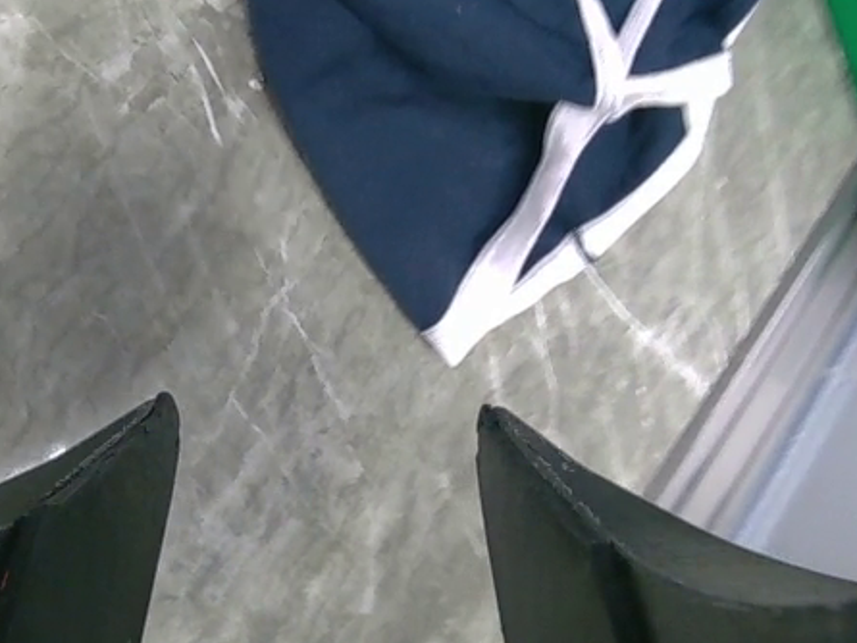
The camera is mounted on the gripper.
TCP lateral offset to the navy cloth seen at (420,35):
Right: 24 mm.
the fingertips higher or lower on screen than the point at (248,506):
Higher.
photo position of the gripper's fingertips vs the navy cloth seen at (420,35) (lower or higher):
Lower.
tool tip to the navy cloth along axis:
134 mm.
